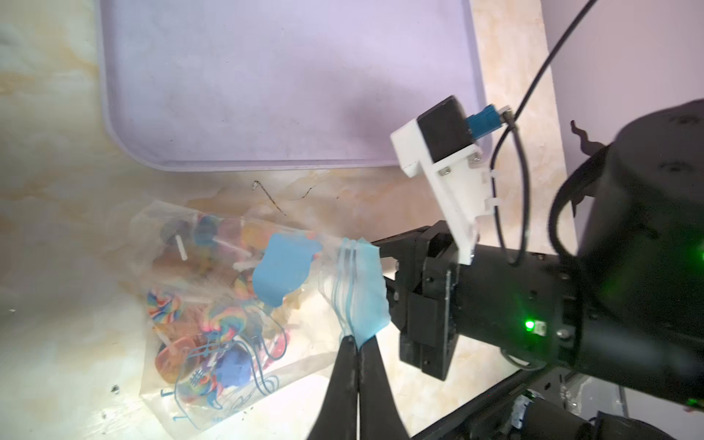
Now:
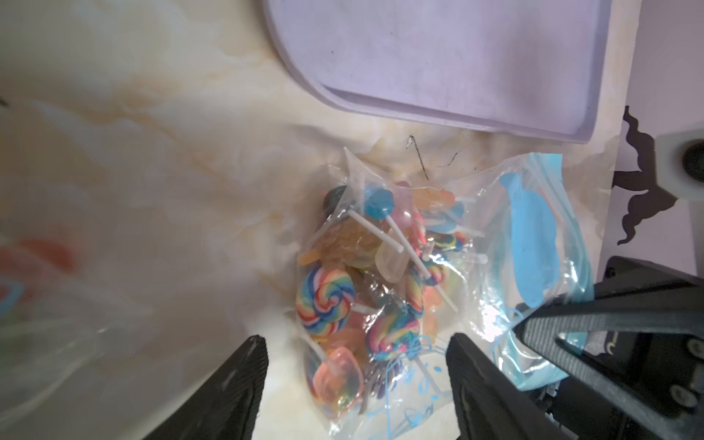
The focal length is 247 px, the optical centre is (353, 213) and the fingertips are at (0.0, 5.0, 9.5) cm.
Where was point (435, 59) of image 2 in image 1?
[271, 126]
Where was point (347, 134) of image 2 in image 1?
[191, 187]
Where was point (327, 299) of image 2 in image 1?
[163, 297]
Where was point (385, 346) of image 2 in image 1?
[213, 326]
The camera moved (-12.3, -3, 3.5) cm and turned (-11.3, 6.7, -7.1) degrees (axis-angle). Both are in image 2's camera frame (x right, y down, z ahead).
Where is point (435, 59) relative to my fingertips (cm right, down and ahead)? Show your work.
In image 1: (271, 126)
Lens distortion: small
With the camera's turn undone = (271, 126) rotated by (11.3, -6.7, 7.1) degrees = (244, 47)
Parallax in x = 244 - 435 = -191 px
Pixels from centre = 244 - 353 = -109 px
Depth = (focal length × move right - pixels from centre × move ahead) / parallax = (247 × (-12.3) - (-109) × 3.5) / (-191) = (-3038.1 - (-381.5)) / (-191) = -2656.6 / (-191) = 13.9 cm
Right of the camera ≈ 4.6 cm
Down from the camera ≈ -8.1 cm
From the fingertips = (right, down, depth) - fingertips = (4.6, -8.1, 13.9) - (0.0, 5.0, 9.5) = (4.6, -13.1, 4.4) cm
If I closed now, would that point be between the fingertips? no
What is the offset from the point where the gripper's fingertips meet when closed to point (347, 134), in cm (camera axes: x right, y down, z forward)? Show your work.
In image 1: (191, 187)
Lens distortion: small
With the camera's turn undone = (191, 187) rotated by (11.3, -6.7, 7.1) degrees = (144, 106)
Parallax in x = 144 - 347 = -203 px
Pixels from centre = 144 - 353 = -209 px
Depth = (focal length × move right - pixels from centre × move ahead) / parallax = (247 × (-12.3) - (-209) × 3.5) / (-203) = (-3038.1 - (-731.5)) / (-203) = -2306.6 / (-203) = 11.4 cm
Right of the camera ≈ -0.3 cm
Down from the camera ≈ -3.4 cm
From the fingertips = (right, down, depth) - fingertips = (-0.3, -3.4, 11.4) - (0.0, 5.0, 9.5) = (-0.3, -8.4, 1.9) cm
If I closed now, would that point be between the fingertips? no
